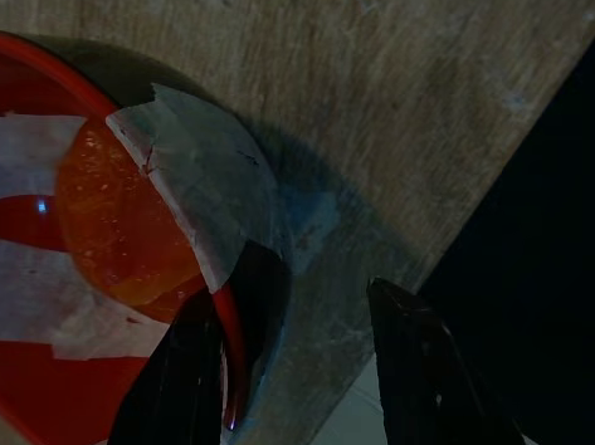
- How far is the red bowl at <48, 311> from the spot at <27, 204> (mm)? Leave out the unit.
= 39
